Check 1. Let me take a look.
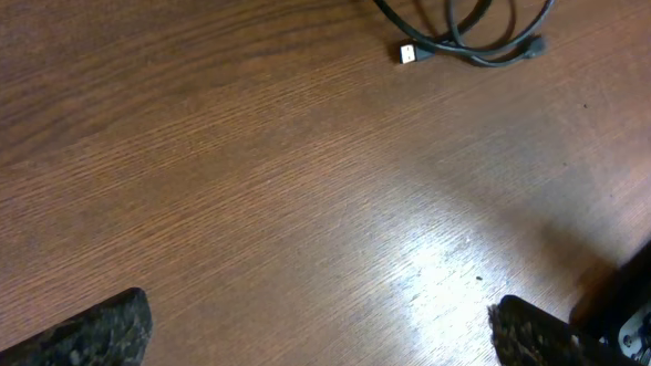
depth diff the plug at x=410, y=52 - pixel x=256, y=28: 36 millimetres
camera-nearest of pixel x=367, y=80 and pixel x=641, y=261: pixel x=367, y=80
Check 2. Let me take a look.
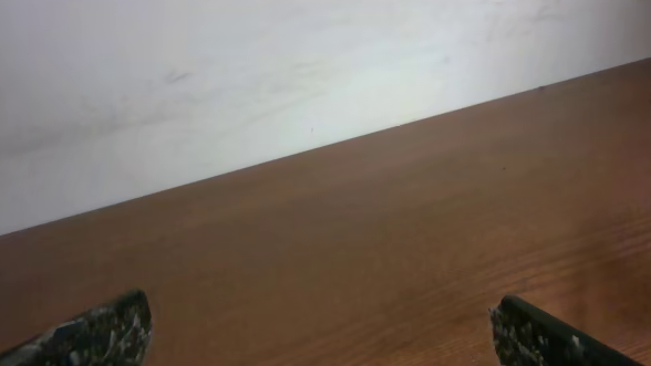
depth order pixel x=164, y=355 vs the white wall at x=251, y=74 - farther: the white wall at x=251, y=74
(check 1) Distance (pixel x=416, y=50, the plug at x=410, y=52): 7 millimetres
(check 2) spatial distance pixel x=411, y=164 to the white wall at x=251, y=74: 283 millimetres
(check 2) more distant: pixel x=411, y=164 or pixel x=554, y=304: pixel x=411, y=164
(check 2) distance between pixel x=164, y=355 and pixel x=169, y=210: 270 millimetres
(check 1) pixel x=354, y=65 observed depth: 252 millimetres
